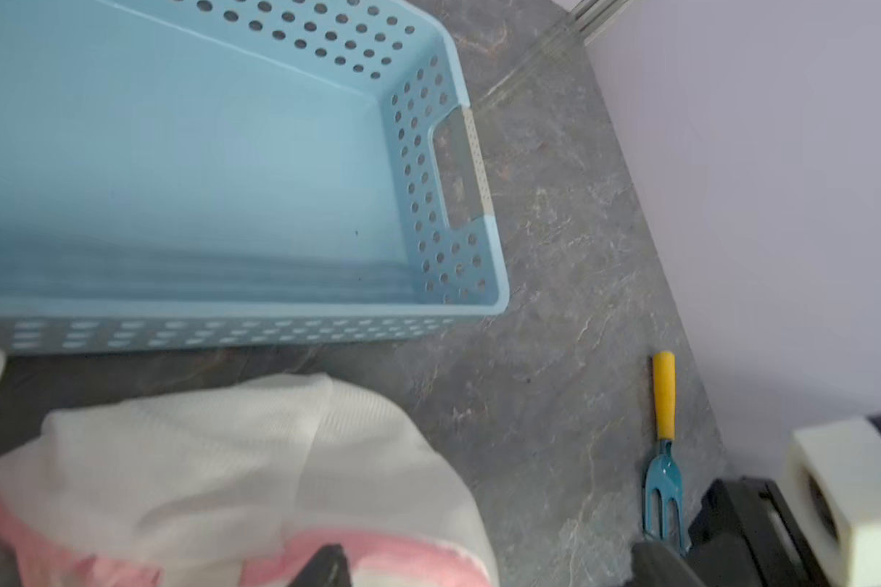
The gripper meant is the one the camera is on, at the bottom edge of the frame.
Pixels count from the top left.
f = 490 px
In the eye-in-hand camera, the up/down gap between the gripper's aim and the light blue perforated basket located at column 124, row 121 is 5 cm up.
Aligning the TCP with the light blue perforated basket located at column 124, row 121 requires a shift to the left.
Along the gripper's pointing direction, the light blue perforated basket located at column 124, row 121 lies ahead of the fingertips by 21 cm.
